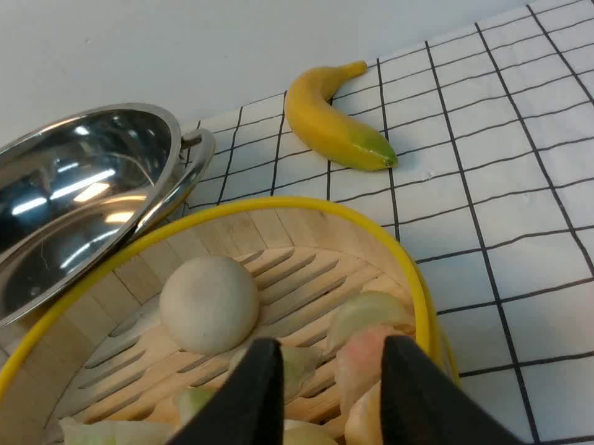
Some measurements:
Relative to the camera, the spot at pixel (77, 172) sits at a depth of 52cm.
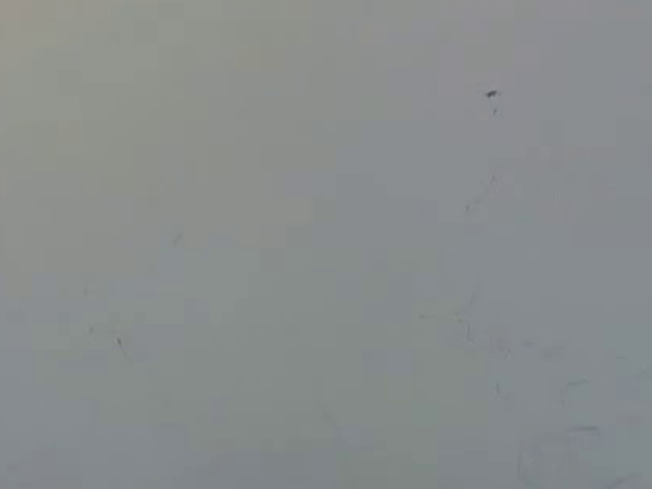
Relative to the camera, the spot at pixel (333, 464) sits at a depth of 75cm.
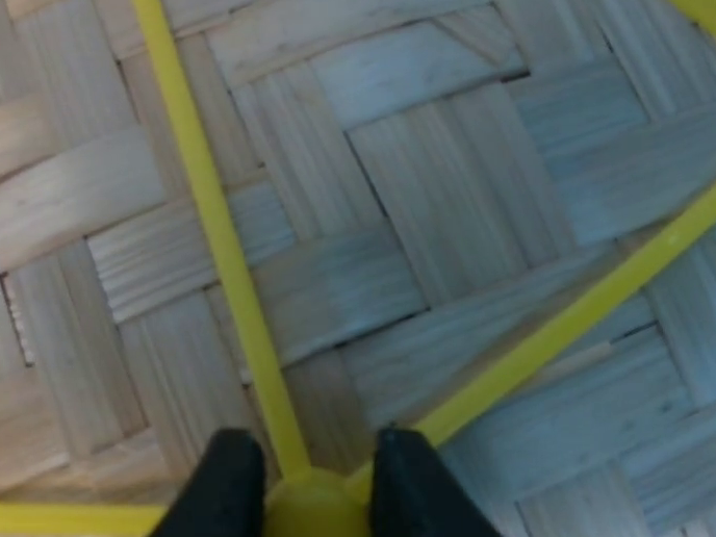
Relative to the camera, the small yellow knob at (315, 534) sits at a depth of 11cm.
